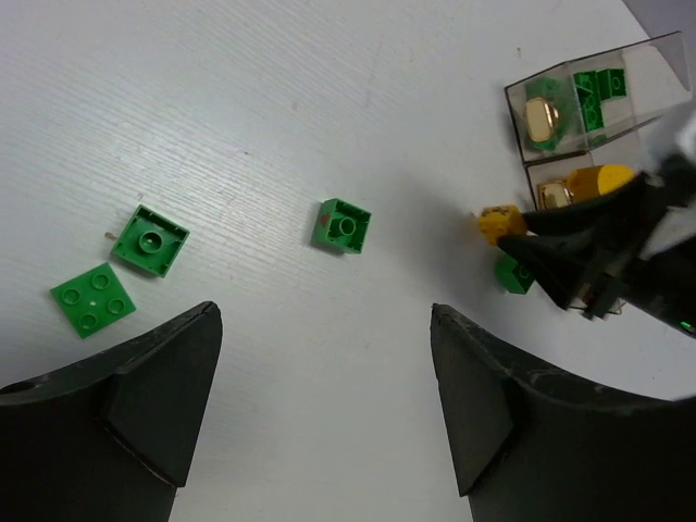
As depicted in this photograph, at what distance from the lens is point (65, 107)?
24.1cm

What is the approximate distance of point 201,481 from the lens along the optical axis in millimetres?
282

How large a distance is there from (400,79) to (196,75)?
16.7 centimetres

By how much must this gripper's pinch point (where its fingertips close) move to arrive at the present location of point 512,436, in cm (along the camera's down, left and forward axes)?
(1.5, -3.7, -7.1)

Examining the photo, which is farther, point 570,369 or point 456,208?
point 570,369

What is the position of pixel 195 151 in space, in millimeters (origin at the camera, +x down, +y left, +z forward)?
(-74, 94, 276)

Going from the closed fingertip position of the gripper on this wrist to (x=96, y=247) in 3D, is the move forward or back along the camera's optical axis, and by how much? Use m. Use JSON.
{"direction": "forward", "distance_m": 0.100}

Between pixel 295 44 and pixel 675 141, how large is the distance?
0.24 metres

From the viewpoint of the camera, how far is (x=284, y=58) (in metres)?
0.30

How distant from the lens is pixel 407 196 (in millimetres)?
359

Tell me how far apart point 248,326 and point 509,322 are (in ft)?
0.87

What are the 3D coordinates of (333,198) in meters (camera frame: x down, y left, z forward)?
(-0.047, 0.005, 0.305)

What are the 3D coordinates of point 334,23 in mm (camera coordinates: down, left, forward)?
(-184, 4, 323)

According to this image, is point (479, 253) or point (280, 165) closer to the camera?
point (280, 165)

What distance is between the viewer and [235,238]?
0.29m

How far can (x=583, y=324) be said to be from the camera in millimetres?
485

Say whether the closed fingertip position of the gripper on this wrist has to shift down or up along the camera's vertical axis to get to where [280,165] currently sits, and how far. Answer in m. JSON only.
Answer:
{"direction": "up", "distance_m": 0.087}

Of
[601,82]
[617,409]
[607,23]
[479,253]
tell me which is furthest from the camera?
[607,23]

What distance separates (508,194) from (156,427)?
1.306 ft

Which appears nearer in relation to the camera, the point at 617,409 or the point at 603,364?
the point at 617,409

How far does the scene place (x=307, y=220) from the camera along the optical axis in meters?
0.32

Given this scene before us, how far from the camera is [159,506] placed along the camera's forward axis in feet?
0.33

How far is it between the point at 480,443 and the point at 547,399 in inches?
1.41

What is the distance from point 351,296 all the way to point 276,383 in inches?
3.40

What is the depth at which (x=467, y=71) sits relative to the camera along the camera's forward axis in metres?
0.39

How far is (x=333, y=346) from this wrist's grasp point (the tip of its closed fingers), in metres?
0.18

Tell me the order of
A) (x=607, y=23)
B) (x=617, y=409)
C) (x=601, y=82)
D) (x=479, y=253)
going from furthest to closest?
(x=607, y=23) → (x=601, y=82) → (x=479, y=253) → (x=617, y=409)
